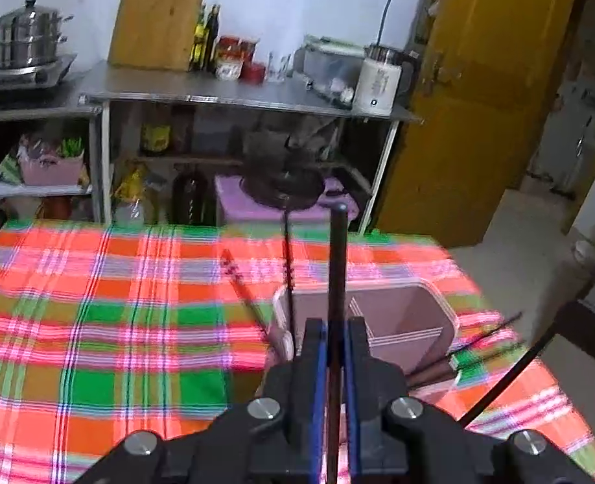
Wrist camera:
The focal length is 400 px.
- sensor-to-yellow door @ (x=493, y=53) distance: 143.7 centimeters
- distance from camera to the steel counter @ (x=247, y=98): 120.4 centimeters
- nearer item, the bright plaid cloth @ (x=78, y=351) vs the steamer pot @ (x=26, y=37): The bright plaid cloth
